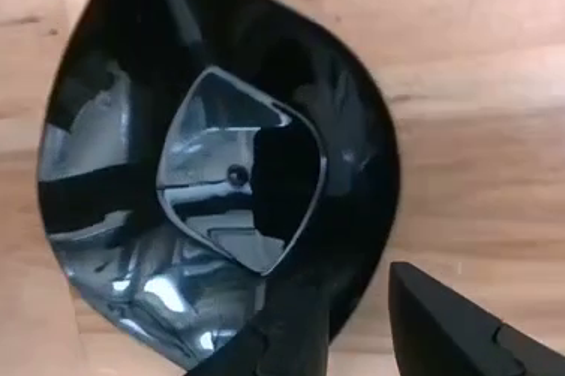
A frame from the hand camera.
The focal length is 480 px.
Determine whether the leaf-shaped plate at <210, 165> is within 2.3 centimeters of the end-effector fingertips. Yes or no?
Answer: No.
